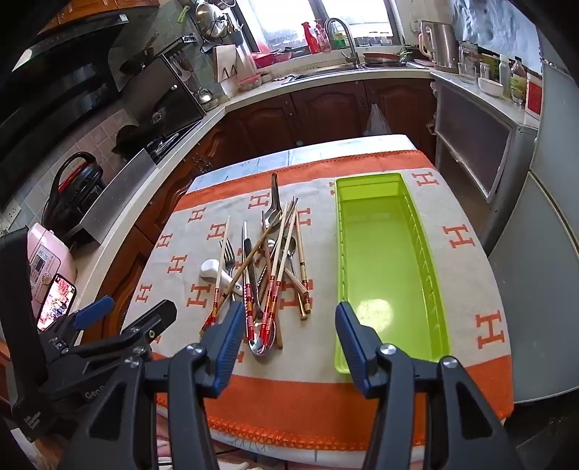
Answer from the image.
Query: Depth to the spot at <150, 237>, please.
Result: Roughly 58.1 cm.
Query: Estimate the true distance between the spot at <411, 185> and the spot at <267, 86>.
Result: Roughly 108.8 cm.
Query: Is the spot at <253, 142> nearer to the camera than the spot at <464, 176>, or the other way round?
Result: The spot at <464, 176>.
Query: the depth at the spot at <411, 185>?
Result: Roughly 36.3 cm.
Query: From this vantage point, how far off is the spot at <267, 86>?
Result: Roughly 100.3 cm.
